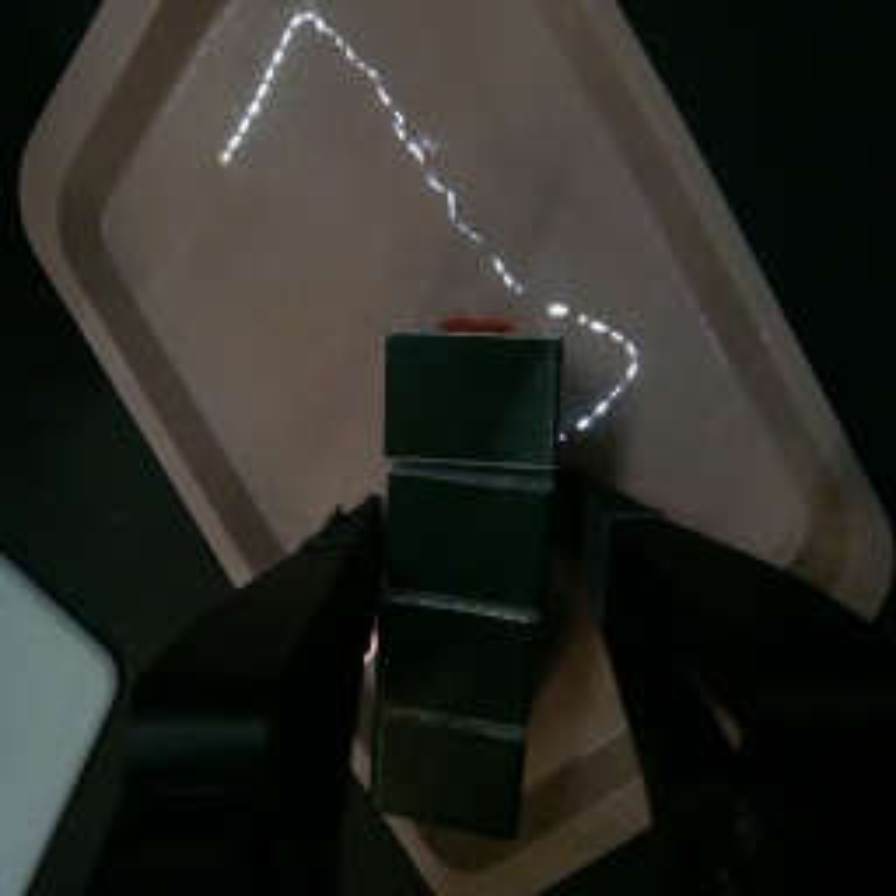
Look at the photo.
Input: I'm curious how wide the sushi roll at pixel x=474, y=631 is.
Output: 3.5 centimeters.
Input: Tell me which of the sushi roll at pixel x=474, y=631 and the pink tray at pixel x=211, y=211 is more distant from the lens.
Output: The pink tray.
